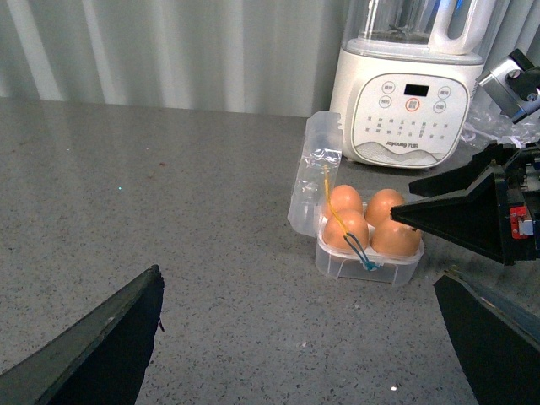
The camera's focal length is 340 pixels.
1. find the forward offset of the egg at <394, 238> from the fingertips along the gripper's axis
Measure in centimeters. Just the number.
17.0
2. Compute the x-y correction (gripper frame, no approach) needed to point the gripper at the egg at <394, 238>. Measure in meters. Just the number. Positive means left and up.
(-0.103, -0.106)
